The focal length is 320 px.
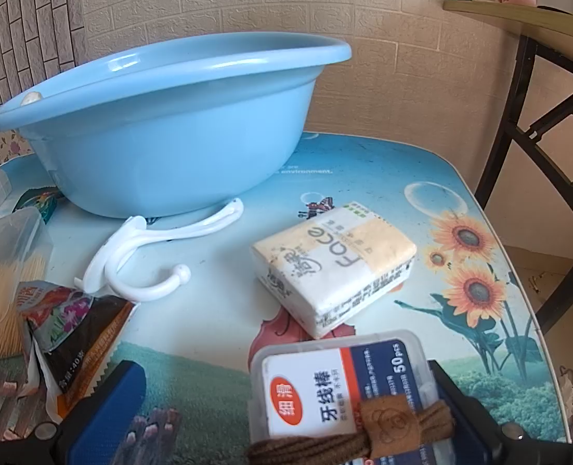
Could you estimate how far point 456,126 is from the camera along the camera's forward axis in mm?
683

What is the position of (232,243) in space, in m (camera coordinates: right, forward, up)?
(-0.029, 0.169, -0.006)

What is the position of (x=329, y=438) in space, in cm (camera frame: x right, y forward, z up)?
(1.1, 6.6, -5.0)

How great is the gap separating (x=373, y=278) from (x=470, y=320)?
0.057 metres

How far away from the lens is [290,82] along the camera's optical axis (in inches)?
5.84

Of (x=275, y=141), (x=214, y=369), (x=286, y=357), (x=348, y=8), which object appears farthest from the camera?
(x=348, y=8)

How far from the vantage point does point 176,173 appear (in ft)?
0.506

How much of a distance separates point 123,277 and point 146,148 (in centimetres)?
6.7

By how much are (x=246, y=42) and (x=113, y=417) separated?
1.038ft

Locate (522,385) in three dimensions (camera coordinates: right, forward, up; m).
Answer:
(0.105, 0.100, -0.063)

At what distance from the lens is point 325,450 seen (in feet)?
0.209

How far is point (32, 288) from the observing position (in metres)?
0.108

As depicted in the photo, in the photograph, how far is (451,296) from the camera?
0.142 meters

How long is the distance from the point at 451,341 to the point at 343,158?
17.2cm

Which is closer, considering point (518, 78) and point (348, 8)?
point (518, 78)

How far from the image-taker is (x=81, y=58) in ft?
2.205

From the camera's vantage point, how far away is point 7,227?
13.6 cm

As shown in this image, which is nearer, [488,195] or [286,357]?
[286,357]

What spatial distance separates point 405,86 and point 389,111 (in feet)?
0.251

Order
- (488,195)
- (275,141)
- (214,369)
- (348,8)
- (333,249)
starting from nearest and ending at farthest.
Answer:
(214,369) → (333,249) → (275,141) → (348,8) → (488,195)

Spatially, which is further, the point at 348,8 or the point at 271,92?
the point at 348,8

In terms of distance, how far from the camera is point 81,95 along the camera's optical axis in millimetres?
94

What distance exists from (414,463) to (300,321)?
0.241ft
